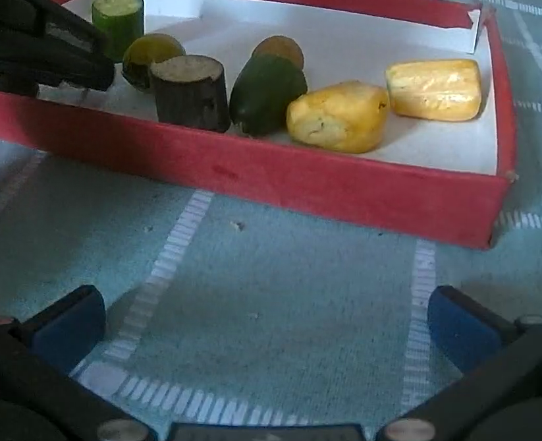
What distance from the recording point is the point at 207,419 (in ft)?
0.426

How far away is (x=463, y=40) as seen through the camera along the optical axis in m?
0.294

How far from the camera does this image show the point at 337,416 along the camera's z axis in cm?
13.2

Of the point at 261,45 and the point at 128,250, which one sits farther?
the point at 261,45

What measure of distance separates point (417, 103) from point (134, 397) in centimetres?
18.3

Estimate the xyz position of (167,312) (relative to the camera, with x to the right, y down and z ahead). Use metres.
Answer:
(-0.034, 0.031, 0.159)

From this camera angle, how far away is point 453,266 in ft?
0.565

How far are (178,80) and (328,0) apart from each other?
16.3 cm

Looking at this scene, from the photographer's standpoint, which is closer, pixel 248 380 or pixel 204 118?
pixel 248 380

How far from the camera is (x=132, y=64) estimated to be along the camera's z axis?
23.7 centimetres

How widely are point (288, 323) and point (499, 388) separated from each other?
0.094 meters

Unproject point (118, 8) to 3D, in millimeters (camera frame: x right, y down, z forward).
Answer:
(-94, -127, 269)

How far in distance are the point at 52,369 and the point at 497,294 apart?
0.147 metres

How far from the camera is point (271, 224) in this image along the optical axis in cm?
18.9

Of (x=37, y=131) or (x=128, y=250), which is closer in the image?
(x=128, y=250)

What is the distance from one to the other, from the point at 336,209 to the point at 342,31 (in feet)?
0.603

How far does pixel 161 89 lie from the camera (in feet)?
0.676

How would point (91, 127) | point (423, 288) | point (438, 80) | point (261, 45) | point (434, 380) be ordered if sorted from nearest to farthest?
point (434, 380) → point (423, 288) → point (91, 127) → point (438, 80) → point (261, 45)

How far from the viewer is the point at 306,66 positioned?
280mm

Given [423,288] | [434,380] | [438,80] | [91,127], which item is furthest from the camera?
[438,80]

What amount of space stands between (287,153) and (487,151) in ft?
0.358

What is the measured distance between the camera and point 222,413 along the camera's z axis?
13.2cm

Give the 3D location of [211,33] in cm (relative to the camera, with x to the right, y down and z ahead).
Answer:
(-4.1, -12.8, 31.9)
